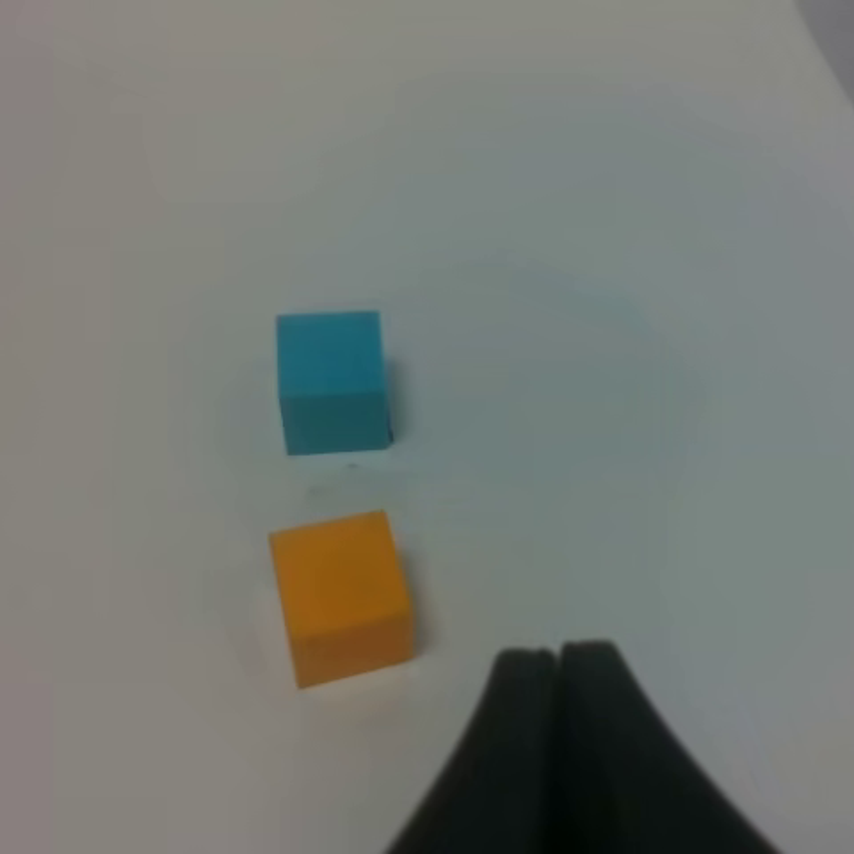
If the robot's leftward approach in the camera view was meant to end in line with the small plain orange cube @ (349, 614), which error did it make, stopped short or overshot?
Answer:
stopped short
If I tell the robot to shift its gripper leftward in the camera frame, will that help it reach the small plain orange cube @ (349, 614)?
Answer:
yes
